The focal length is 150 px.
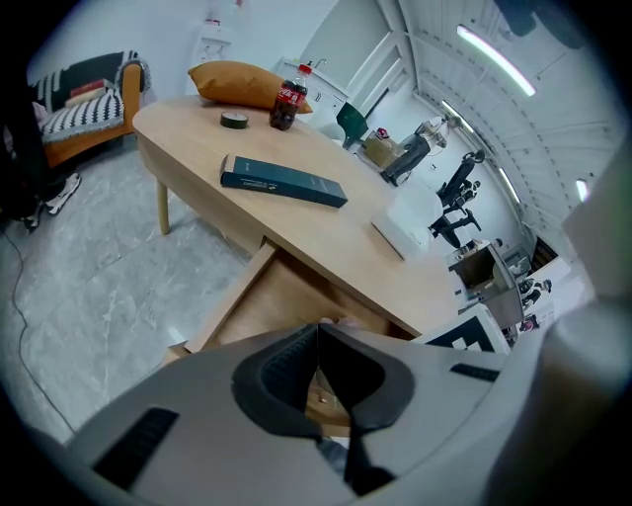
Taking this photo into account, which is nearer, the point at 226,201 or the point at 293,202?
the point at 226,201

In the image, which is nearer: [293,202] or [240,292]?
[240,292]

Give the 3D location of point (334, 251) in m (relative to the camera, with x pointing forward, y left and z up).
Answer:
(0.175, -0.022, 0.002)

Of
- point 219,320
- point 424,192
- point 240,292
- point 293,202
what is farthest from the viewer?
point 424,192

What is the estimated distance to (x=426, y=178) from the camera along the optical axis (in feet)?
11.626

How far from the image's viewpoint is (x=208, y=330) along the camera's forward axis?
11.5cm

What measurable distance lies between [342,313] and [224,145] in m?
0.342

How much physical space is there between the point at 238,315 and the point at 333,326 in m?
0.151

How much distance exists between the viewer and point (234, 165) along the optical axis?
13.7cm

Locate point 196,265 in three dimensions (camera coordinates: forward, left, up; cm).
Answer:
(45.5, 43.4, -4.4)

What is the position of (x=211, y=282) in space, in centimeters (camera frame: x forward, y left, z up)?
(46.1, 36.7, -10.2)

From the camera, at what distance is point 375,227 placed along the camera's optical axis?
258 mm

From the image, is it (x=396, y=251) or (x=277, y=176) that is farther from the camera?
(x=396, y=251)

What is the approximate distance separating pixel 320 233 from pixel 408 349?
0.474 ft

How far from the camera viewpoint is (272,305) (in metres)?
0.213

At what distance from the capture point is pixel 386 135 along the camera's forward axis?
3.135 metres

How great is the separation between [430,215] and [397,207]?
60mm

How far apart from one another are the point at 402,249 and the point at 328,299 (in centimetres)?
16.0

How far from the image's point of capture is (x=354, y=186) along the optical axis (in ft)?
1.010

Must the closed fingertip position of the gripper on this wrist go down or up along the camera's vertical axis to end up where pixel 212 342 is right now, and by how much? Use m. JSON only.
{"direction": "down", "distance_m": 0.062}

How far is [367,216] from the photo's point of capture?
0.871ft

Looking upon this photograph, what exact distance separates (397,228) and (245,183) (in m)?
0.232

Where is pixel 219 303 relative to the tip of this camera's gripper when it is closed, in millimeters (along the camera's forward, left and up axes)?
(20, 104, 3)

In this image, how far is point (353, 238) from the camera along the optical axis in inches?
8.14

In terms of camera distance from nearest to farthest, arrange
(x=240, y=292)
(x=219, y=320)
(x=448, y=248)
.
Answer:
(x=219, y=320), (x=240, y=292), (x=448, y=248)

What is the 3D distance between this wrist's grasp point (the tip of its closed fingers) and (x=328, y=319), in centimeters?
14.0

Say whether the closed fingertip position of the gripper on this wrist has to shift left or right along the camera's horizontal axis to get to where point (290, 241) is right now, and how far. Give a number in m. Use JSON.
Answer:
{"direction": "left", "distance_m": 0.034}
